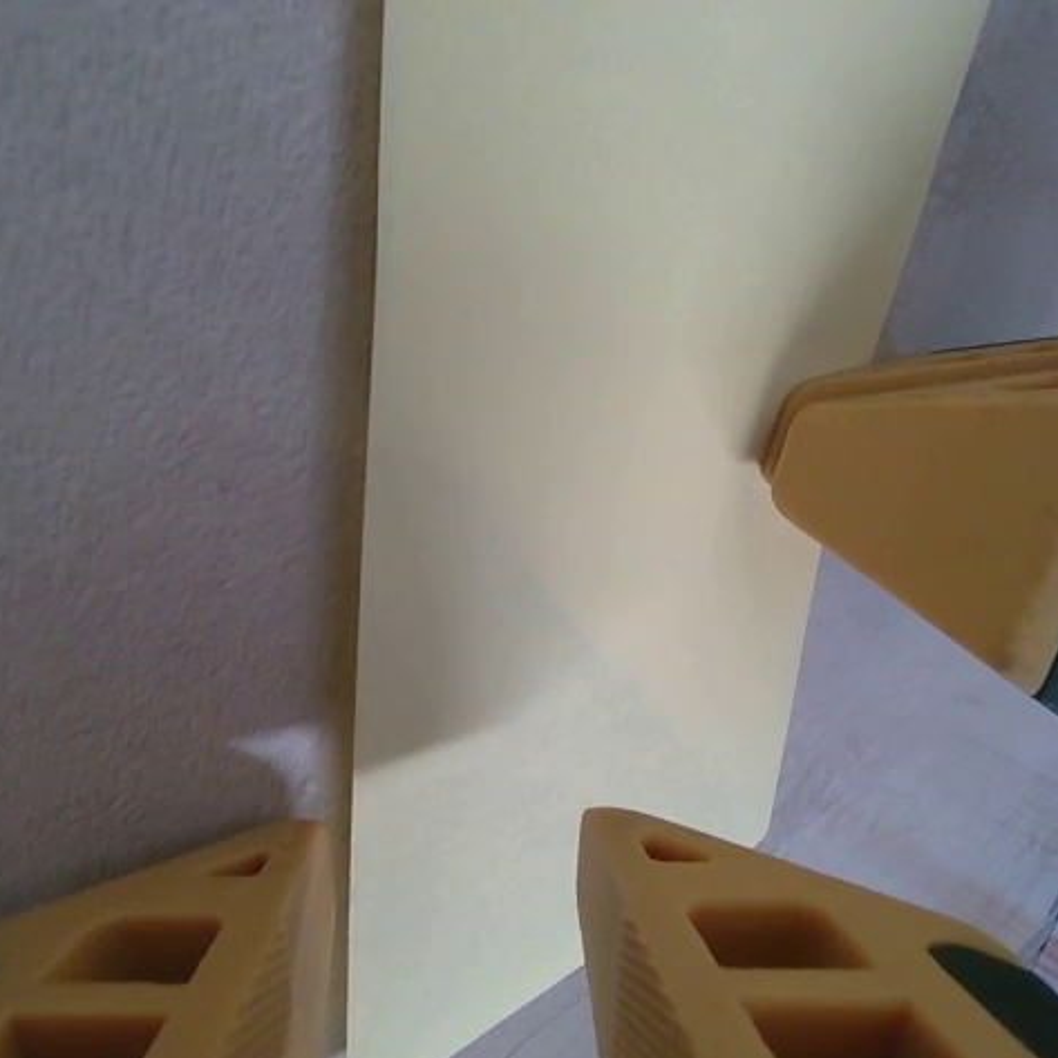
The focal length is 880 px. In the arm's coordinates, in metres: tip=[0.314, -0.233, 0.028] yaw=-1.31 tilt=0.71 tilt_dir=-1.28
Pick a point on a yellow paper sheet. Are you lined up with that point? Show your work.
Yellow paper sheet: pixel (652, 206)
Spot straight below the gripper: (382, 791)
Error right in the image ≈ 0.036 m
Error up in the image ≈ 0.063 m
Image right, in the arm's axes = (cos(yaw), sin(yaw)) = (cos(-1.31), sin(-1.31)) = (0.258, -0.966)
Image up, in the arm's axes = (-sin(yaw), cos(yaw)) = (0.966, 0.258)
Move = error right · image right + error up · image up = 0.036 · (0.258, -0.966) + 0.063 · (0.966, 0.258) = (0.070, -0.019) m
Target = tip + move = (0.314, -0.233) + (0.070, -0.019) = (0.384, -0.252) m
Length of the move = √(0.070² + (-0.019)²) = 0.073 m
Lined up (within 0.02 m)? 0.073 ≥ 0.02, so no
